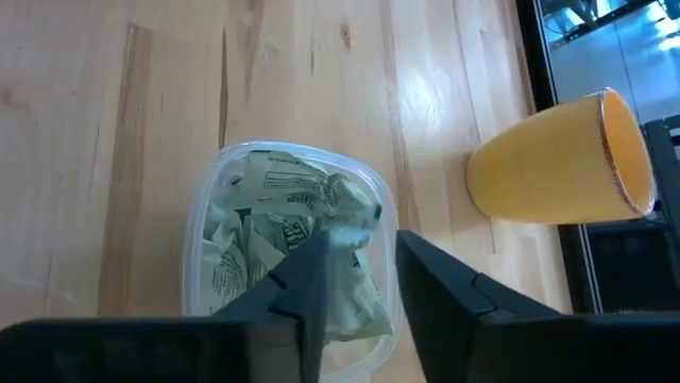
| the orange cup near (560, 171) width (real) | 7.9 centimetres. |
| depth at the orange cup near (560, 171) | 21.8 centimetres. |
